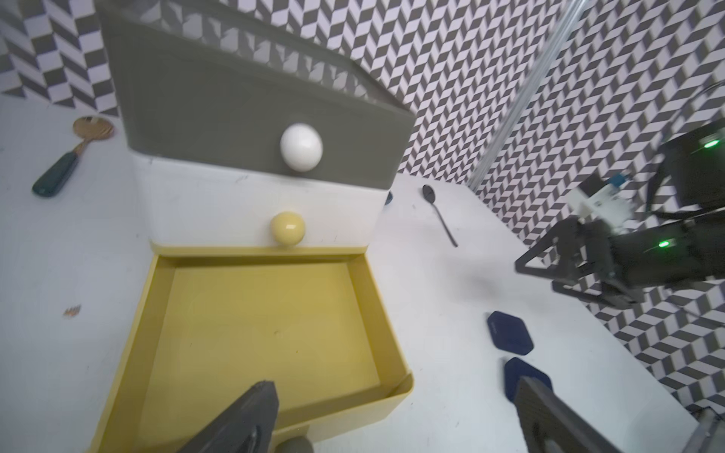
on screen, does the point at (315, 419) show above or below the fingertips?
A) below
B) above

A

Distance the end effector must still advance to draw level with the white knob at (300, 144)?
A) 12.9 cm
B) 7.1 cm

A

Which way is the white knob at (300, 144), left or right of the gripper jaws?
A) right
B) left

B

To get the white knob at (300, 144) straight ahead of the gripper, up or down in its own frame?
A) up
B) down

A

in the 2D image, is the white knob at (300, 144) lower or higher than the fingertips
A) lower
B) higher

B

